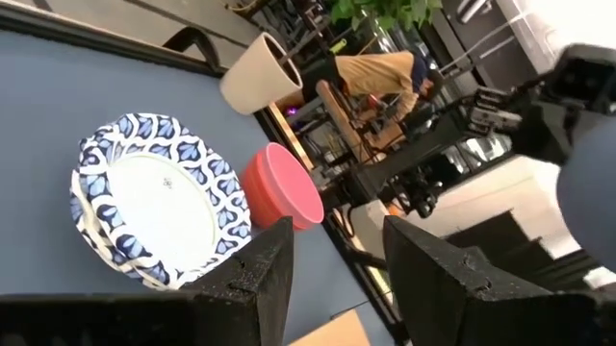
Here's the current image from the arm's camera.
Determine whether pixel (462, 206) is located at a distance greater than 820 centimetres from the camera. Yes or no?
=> No
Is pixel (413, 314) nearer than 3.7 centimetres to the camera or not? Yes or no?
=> No
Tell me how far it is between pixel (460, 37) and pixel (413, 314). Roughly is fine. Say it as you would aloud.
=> Five hundred seven centimetres
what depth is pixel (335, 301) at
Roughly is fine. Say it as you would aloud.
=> Sixty centimetres
